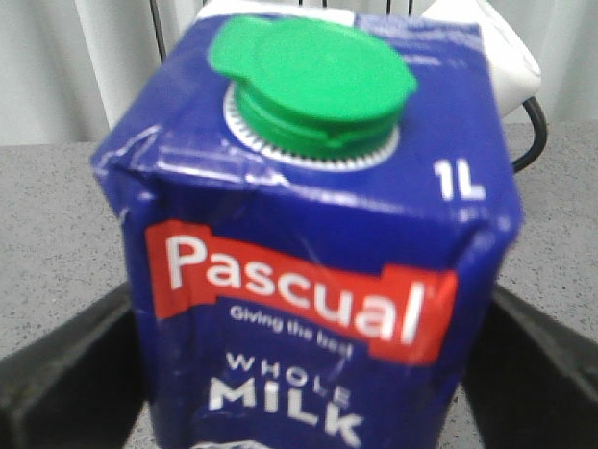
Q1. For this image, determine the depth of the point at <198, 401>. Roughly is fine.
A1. approx. 10 centimeters

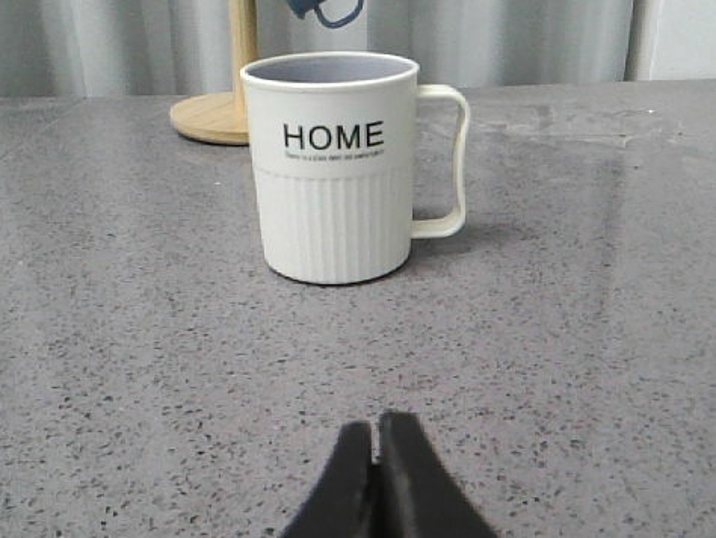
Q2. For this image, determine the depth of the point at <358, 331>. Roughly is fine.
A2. approx. 32 centimeters

